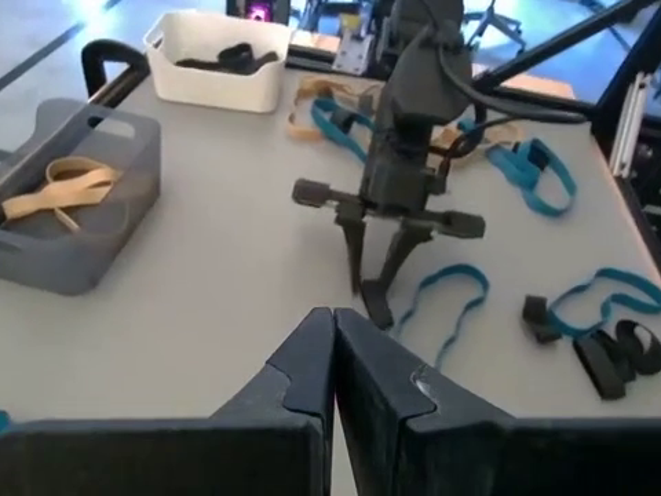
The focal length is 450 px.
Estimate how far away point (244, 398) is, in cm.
6.4
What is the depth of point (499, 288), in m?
0.46
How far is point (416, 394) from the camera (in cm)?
6.4
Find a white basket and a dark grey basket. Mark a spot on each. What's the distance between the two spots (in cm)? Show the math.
White basket: at (193, 33), depth ≈ 70.8 cm
Dark grey basket: at (25, 250), depth ≈ 35.8 cm
Offset across the image ≈ 35.2 cm
Depth offset = 70.8 - 35.8 = 35.0 cm
Straight-line distance = √(offset across the image² + depth offset²) = √(35.2² + 35.0²) = 49.6 cm
